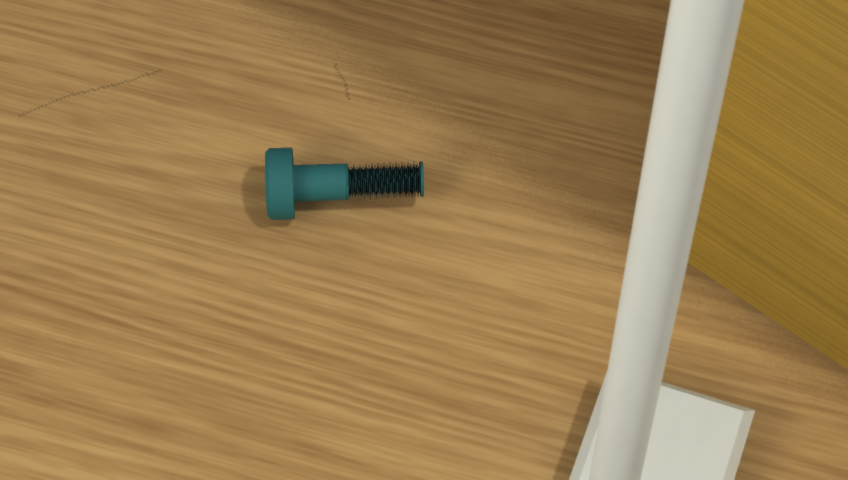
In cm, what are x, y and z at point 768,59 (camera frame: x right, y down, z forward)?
(6.2, -3.2, 39.2)

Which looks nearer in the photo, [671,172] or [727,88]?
[671,172]

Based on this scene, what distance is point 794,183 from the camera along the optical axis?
1.356 feet

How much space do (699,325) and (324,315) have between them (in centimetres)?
7.8

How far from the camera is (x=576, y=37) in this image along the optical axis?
0.492 metres

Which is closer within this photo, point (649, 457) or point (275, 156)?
point (649, 457)

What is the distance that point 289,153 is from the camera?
456 mm

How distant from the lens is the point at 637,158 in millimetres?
474

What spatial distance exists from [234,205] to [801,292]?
12.1 centimetres

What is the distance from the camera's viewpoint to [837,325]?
0.437 meters

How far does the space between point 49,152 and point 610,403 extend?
0.228 metres

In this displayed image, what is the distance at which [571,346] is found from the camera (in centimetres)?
44.9

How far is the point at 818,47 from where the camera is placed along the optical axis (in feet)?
1.248

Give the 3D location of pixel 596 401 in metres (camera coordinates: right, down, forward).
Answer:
(0.034, 0.032, 0.431)

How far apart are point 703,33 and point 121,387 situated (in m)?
0.254

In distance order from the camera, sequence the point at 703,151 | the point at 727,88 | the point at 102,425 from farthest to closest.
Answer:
the point at 102,425
the point at 727,88
the point at 703,151

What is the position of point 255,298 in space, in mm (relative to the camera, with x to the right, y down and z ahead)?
(-35, 12, 454)

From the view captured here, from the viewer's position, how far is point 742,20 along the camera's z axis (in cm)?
39.0

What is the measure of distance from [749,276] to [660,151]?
22.4 centimetres

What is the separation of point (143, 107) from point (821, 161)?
156mm

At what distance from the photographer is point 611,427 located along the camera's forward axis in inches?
10.98

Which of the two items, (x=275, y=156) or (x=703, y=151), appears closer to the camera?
(x=703, y=151)

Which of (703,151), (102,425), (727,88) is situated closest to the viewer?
(703,151)
